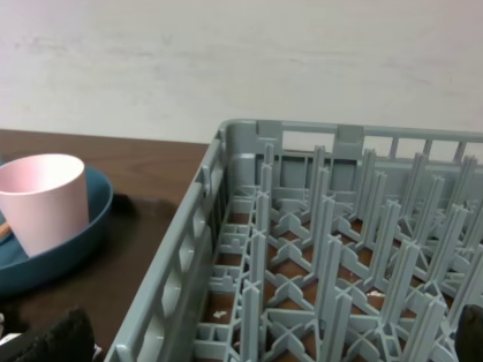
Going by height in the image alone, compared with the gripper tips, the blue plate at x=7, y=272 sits higher.
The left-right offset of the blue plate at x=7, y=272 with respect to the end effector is 20 centimetres to the left.
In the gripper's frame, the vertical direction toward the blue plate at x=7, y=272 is down.
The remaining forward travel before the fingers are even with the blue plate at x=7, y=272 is 16 centimetres.
